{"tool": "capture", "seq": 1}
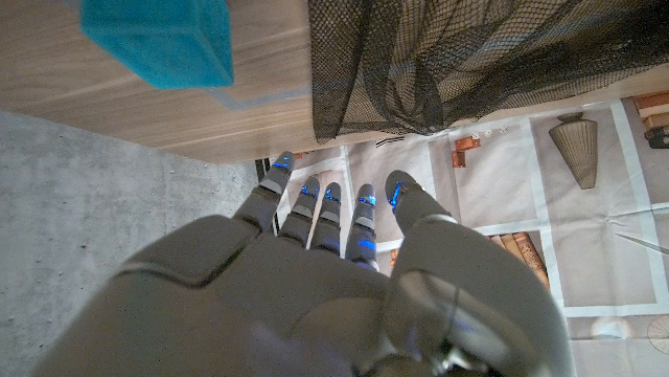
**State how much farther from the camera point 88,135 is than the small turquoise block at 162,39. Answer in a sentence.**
The front-to-back separation from the small turquoise block at 162,39 back to point 88,135 is 21.8 cm.

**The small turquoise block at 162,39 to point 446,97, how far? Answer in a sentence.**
The straight-line distance between the small turquoise block at 162,39 and point 446,97 is 32.4 cm.

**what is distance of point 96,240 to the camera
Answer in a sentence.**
Point 96,240 sits 33.4 cm from the camera.

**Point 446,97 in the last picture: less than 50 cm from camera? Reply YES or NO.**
YES.

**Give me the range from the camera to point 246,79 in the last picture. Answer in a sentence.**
As far as I can tell, point 246,79 in the last picture is 25.4 cm from the camera.

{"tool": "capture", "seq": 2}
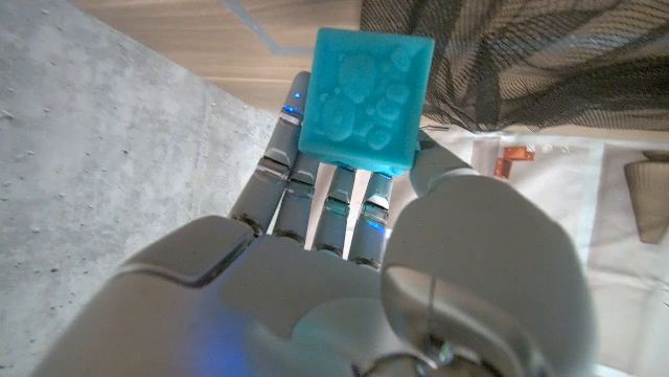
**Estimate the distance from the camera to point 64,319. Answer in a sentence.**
Point 64,319 is at a depth of 32.0 cm.

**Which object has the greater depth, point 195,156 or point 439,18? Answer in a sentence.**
Ranking point 195,156 and point 439,18 by depth, the farther comes out as point 195,156.

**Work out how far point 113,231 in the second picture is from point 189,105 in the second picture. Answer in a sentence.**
Measured in 3D, the distance from point 113,231 in the second picture to point 189,105 in the second picture is 23.2 cm.

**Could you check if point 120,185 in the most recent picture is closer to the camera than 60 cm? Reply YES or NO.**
YES.

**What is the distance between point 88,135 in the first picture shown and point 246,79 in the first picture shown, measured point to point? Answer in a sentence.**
The straight-line distance between point 88,135 in the first picture shown and point 246,79 in the first picture shown is 27.7 cm.

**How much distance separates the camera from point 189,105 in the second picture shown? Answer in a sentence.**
Looking through the camera, point 189,105 in the second picture shown is about 43.5 cm away.

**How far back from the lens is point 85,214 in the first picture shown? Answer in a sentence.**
Point 85,214 in the first picture shown appears at a camera distance of 32.5 cm.

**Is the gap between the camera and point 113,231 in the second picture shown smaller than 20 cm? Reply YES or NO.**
NO.

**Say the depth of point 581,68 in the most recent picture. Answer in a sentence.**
From the lens, point 581,68 in the most recent picture is about 21.9 cm away.

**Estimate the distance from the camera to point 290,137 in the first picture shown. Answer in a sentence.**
The estimated depth of point 290,137 in the first picture shown from the camera is 45.1 cm.

